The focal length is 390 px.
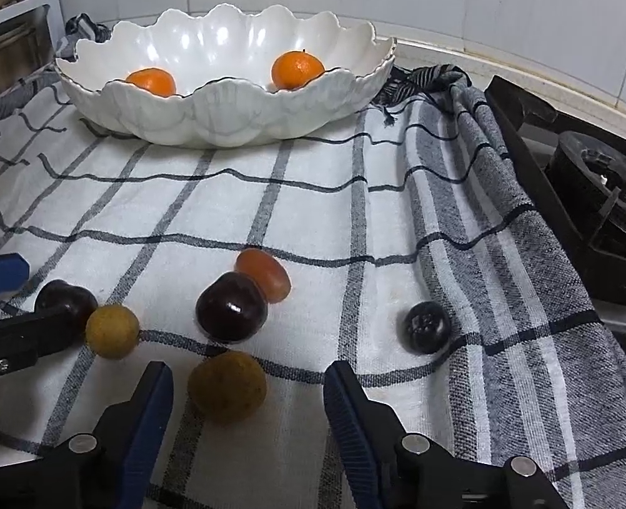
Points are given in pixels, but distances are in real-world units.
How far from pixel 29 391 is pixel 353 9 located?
47.3 cm

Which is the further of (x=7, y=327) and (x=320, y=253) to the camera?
(x=320, y=253)

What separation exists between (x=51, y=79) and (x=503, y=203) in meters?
0.47

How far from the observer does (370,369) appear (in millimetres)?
155

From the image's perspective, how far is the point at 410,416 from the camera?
14.0cm

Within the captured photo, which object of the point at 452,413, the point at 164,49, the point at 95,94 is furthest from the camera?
the point at 164,49

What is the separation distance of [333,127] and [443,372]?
21.8 cm

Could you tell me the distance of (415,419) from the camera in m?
0.14

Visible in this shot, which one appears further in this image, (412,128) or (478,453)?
(412,128)

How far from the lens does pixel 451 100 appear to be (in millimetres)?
322

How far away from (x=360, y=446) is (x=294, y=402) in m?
0.06

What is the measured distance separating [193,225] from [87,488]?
164 mm

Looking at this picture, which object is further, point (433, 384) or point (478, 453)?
point (433, 384)

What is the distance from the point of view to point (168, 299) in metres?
0.17

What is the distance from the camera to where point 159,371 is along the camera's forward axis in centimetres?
9.8

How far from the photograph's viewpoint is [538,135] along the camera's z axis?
10.85 inches

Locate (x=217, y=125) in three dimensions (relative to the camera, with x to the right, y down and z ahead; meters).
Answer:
(-0.055, -0.077, 0.215)

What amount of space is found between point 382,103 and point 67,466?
35.7cm

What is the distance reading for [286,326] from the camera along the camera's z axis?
0.544 feet

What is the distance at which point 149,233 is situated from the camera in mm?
199

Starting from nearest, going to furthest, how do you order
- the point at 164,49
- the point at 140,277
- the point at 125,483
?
the point at 125,483 → the point at 140,277 → the point at 164,49

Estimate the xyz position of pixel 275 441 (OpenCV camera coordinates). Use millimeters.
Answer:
(-12, 69, 129)

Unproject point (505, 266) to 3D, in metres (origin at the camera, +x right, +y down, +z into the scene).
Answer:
(0.097, 0.005, 0.176)
